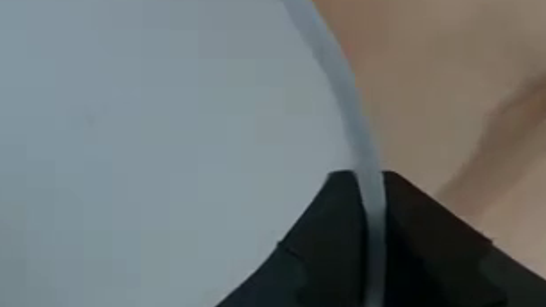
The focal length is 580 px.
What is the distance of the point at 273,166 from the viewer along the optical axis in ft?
0.401

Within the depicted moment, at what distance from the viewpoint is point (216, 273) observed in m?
0.137

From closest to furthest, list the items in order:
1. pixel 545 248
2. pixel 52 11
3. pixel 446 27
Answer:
pixel 52 11
pixel 446 27
pixel 545 248

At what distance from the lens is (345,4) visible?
147mm

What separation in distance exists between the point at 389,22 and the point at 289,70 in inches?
1.96

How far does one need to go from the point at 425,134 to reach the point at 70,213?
95 mm

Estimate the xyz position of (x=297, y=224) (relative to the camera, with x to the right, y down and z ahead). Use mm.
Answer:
(3, 10, 82)

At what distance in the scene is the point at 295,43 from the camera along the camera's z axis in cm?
10.7

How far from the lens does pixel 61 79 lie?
13.3 cm

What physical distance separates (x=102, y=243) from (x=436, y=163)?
9.1 cm

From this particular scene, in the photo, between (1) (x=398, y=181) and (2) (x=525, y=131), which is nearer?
(1) (x=398, y=181)

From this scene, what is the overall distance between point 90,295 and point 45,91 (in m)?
0.051

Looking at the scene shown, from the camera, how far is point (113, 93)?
0.132 m

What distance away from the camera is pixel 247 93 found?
4.64 inches

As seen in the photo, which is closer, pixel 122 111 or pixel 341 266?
pixel 341 266

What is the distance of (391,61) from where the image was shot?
152mm

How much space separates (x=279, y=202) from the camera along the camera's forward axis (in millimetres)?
125

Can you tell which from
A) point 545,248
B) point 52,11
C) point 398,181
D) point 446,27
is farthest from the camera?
point 545,248

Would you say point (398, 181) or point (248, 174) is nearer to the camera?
point (398, 181)

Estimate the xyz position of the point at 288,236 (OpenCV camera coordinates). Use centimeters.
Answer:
(0.2, 1.1, 7.8)

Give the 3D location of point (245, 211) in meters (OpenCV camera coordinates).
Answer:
(-0.006, 0.012, 0.130)
